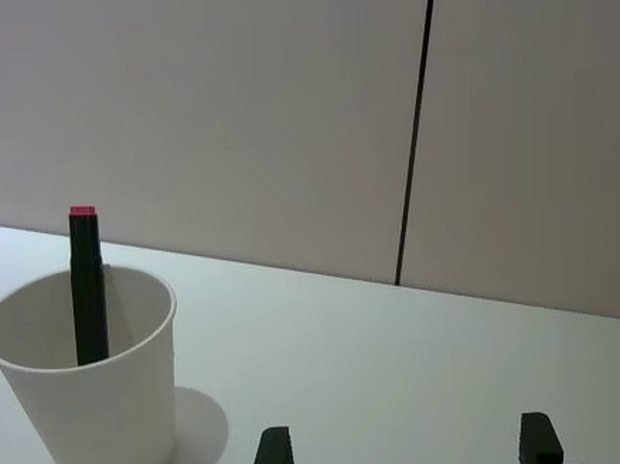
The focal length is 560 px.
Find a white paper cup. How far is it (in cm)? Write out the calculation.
Pixel: (102, 415)
Edges: (30, 419), (171, 327)
Apparent size = √((171 − 30)² + (419 − 327)²) = 168 px
Real size ≈ 8.0 cm
Depth = focal length × real size / apparent size = 560 × 8.0 / 168 = 26.7 cm
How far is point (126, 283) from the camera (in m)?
0.322
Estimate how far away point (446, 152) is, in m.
0.445
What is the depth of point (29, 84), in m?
0.462
